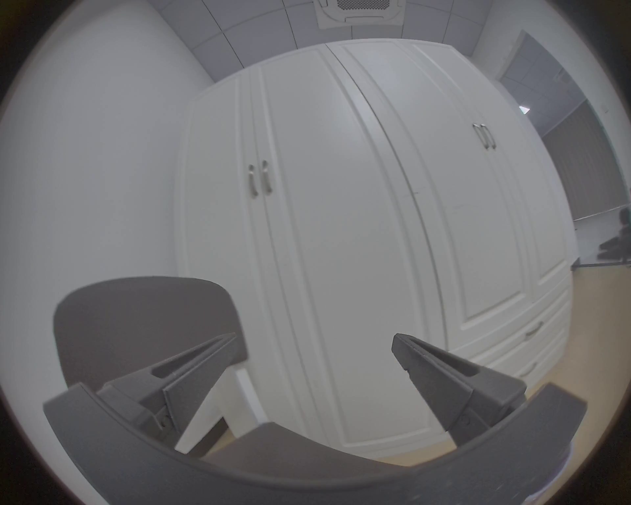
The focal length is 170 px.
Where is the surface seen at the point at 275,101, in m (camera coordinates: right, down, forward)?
(-0.147, -0.559, 0.491)

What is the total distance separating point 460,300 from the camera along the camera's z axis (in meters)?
0.358

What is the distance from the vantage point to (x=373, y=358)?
1.271ft

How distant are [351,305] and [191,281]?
0.366 metres

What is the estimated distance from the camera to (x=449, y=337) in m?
0.355

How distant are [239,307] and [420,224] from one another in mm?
547

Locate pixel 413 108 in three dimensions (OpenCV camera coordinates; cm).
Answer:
(32.9, -48.2, 40.9)

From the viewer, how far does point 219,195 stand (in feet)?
1.616

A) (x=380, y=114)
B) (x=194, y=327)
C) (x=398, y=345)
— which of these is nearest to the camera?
(x=398, y=345)

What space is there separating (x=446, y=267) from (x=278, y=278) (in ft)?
1.452

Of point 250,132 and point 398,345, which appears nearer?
point 398,345

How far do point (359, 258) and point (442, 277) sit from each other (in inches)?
8.94

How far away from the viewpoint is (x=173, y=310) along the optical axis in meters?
0.246

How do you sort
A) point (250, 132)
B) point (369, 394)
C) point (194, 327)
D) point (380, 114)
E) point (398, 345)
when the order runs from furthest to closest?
1. point (250, 132)
2. point (380, 114)
3. point (369, 394)
4. point (194, 327)
5. point (398, 345)

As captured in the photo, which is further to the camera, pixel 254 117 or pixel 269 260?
pixel 254 117

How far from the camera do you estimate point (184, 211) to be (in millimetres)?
518

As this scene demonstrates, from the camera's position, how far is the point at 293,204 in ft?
1.474

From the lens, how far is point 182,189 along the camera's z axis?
53.0 cm

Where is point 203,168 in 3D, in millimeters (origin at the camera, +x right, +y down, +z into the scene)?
(-407, -310, 517)

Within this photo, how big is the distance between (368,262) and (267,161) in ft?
1.363

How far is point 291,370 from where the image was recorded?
421mm

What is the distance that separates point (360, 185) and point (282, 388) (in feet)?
2.031

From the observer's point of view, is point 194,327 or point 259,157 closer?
point 194,327
